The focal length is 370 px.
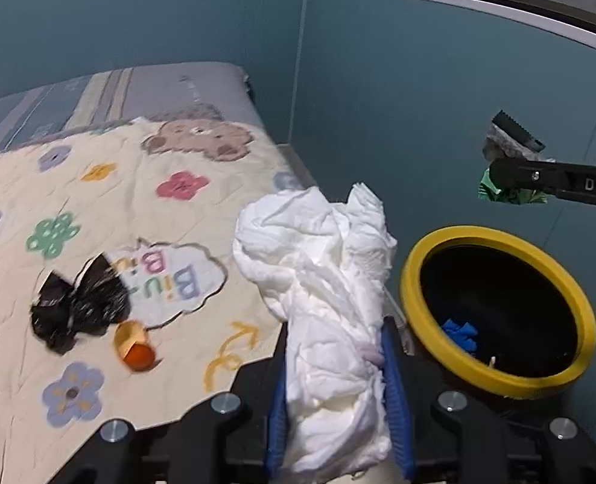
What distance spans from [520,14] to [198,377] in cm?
75.6

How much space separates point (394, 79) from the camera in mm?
944

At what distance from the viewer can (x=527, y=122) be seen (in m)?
0.55

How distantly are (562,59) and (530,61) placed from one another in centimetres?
7.3

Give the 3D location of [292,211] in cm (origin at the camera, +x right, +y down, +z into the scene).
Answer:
(-0.2, -1.1, 14.0)

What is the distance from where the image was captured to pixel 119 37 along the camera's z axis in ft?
4.42

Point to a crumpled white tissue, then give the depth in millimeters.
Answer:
[330, 290], 116 millimeters

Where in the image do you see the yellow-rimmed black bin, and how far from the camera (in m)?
(493, 374), 0.308 m

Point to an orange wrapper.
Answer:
[134, 347]

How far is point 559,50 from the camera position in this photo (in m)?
0.44

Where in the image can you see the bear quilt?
(5, 374)

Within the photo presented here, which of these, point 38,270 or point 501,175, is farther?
point 38,270

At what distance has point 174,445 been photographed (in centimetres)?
6.4

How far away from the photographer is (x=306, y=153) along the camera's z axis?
1.74 meters

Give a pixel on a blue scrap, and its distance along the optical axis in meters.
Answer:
[460,332], 0.570 meters

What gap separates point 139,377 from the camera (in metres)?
0.33

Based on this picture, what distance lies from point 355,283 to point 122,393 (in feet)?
1.01

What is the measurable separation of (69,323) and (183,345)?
5.48 inches

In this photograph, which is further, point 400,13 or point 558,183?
point 400,13

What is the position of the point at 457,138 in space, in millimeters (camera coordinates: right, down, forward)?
(348, -231, 741)

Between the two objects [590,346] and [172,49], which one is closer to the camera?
[590,346]

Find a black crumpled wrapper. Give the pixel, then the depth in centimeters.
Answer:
[80,302], 36.4 centimeters

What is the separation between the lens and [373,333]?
0.348ft
